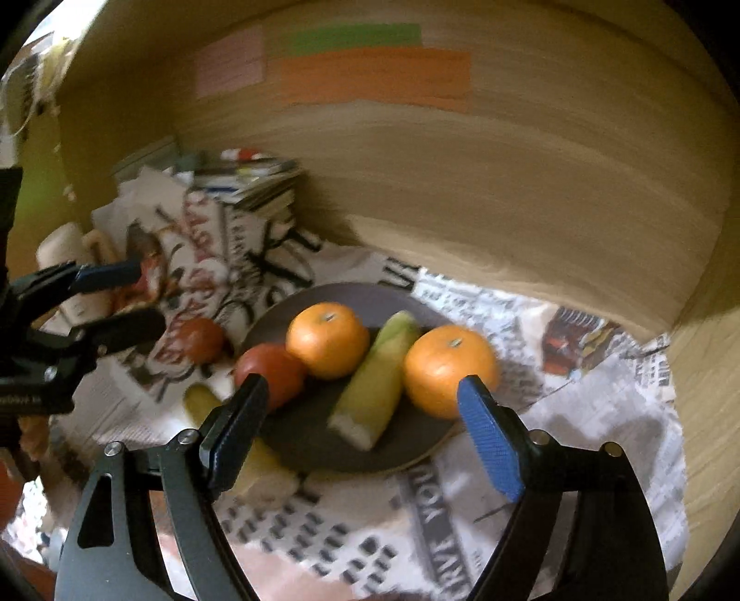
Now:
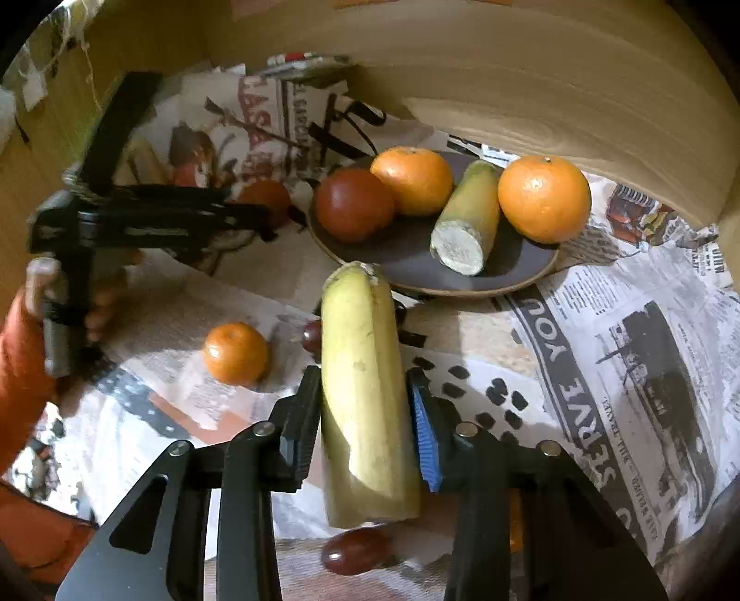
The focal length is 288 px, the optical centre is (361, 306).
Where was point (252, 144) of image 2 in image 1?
[197, 258]
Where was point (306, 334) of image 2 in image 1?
hidden
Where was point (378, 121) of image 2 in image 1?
[314, 248]
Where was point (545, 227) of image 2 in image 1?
[443, 407]
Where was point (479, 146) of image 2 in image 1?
[417, 270]
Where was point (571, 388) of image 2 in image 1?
[441, 543]
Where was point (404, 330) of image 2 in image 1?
[303, 488]
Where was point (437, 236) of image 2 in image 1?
[334, 421]
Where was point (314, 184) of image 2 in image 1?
[249, 316]
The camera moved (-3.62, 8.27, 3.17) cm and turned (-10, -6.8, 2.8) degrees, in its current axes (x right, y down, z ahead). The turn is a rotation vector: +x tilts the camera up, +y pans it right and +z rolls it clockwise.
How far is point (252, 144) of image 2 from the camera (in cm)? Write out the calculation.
Same point in image 1: (197, 258)
Lens distortion: too large to triangulate
Estimated depth ≈ 27.0 cm
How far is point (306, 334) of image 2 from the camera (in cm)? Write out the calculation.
Same point in image 1: hidden, so can't triangulate
Estimated depth ≈ 14.6 cm
